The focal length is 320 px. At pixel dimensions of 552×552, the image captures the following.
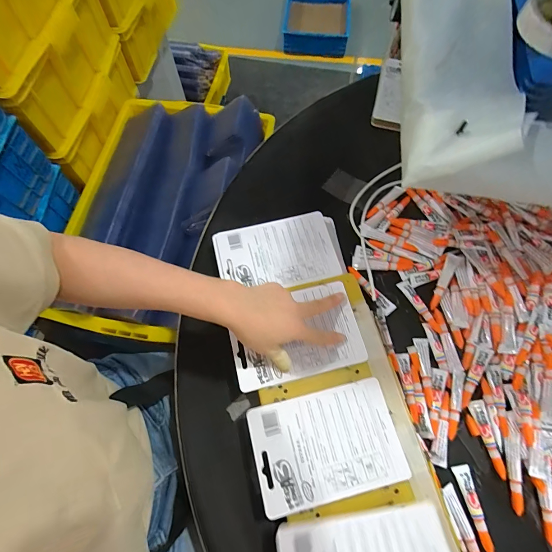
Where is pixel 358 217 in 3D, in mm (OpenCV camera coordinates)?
(133, -95, 520)

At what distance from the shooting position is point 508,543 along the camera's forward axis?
37.2 centimetres

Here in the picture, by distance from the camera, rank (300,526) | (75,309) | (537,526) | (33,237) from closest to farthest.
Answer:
(33,237), (300,526), (537,526), (75,309)

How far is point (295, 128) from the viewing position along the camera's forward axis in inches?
22.68

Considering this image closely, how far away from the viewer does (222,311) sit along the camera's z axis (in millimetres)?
322

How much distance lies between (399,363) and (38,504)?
0.393 meters

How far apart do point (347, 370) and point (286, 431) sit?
10.3 cm

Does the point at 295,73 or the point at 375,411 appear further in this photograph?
the point at 295,73

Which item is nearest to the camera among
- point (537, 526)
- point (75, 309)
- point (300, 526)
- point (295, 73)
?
point (300, 526)

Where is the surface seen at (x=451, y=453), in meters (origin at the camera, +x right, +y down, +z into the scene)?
(0.218, 0.220, 0.401)

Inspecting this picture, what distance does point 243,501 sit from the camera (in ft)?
1.266

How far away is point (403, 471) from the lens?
358 millimetres

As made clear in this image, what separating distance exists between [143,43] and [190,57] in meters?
0.460

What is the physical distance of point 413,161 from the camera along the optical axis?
36.3cm

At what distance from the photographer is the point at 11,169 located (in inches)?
20.59

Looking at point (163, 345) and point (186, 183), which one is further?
point (186, 183)

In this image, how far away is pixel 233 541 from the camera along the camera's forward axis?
14.61 inches

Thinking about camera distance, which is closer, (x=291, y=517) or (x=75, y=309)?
(x=291, y=517)

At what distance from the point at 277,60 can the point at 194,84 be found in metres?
0.631

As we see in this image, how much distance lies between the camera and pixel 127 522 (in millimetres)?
246

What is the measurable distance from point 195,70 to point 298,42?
73.5 centimetres

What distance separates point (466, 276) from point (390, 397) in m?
0.214

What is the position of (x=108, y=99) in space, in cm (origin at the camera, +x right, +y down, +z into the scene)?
(-37.0, -39.0, 71.6)
